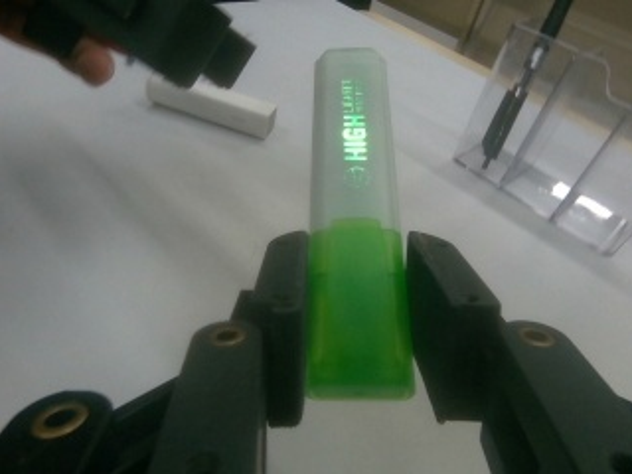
From where the camera stands, is the spot at pixel (60, 174) or the spot at pixel (340, 311) closer?
Answer: The spot at pixel (340, 311) is nearer.
From where the camera stands, is the spot at pixel (386, 216) or the spot at pixel (555, 200) closer?
Answer: The spot at pixel (386, 216) is nearer.
From where the camera stands, is the spot at pixel (338, 202) or the spot at pixel (401, 182) closer?
Answer: The spot at pixel (338, 202) is nearer.
Quick one: depth of the spot at pixel (356, 210)? Roughly is fine.
Answer: The camera is 0.09 meters from the spot at pixel (356, 210).
Measure how far the spot at pixel (555, 200) and the spot at pixel (386, 216) are from each other. Roughly is fine.
Answer: approx 0.24 meters
